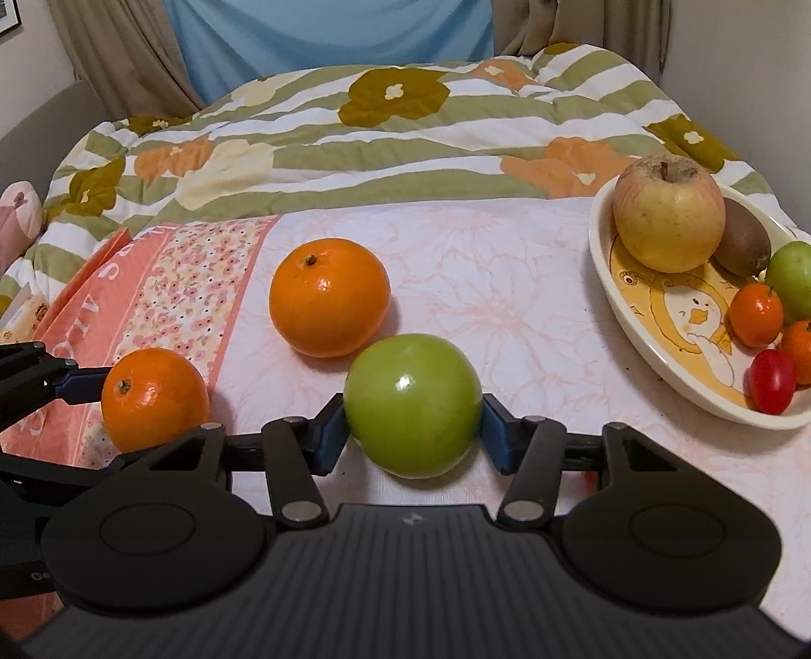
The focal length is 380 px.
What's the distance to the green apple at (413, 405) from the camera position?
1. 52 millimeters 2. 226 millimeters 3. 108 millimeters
3
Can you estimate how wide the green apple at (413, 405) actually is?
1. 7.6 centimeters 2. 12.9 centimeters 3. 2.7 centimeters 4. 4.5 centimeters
4
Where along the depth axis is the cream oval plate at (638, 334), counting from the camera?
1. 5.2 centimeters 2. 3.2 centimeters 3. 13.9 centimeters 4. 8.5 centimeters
3
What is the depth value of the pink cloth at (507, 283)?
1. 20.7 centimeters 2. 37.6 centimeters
1
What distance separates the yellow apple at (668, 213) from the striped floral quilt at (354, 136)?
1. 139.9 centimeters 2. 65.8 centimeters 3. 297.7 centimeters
2
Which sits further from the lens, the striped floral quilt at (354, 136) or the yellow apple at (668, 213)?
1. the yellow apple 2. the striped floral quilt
2
